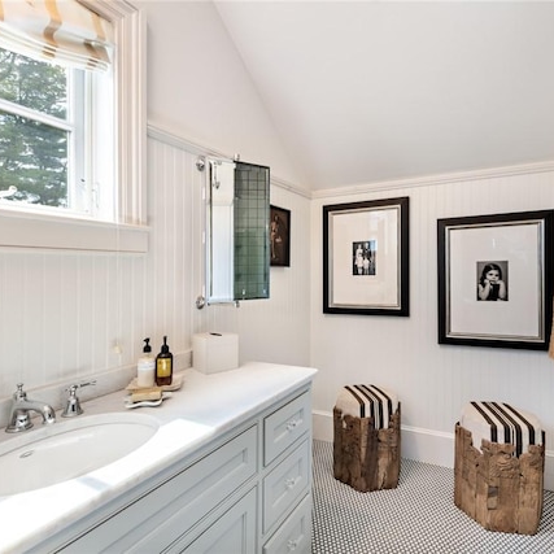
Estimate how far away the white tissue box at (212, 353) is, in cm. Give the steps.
Edge pixels: (191, 353), (239, 353)
Actual span ≈ 21.6 cm
Span in pixels = 239 − 191 = 48 px
Focal length ≈ 370 px
Depth = focal length × actual span ÷ span in pixels = 370 × 21.6 ÷ 48 = 166.5 cm
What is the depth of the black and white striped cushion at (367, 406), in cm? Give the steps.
Edge pixels: (342, 388), (394, 414)
Actual span ≈ 35.0 cm
Span in pixels = √((394 − 342)² + (414 − 388)²) = 58 px
Depth = focal length × actual span ÷ span in pixels = 370 × 35.0 ÷ 58 = 223.3 cm
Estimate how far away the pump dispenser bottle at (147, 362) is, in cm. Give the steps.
Edge pixels: (146, 337), (145, 387)
Actual span ≈ 18.3 cm
Span in pixels = √((146 − 145)² + (387 − 337)²) = 50 px
Depth = focal length × actual span ÷ span in pixels = 370 × 18.3 ÷ 50 = 135.4 cm
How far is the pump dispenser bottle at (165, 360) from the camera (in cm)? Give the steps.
Edge pixels: (165, 336), (163, 386)
Actual span ≈ 19.1 cm
Span in pixels = √((165 − 163)² + (386 − 336)²) = 50 px
Depth = focal length × actual span ÷ span in pixels = 370 × 19.1 ÷ 50 = 141.3 cm
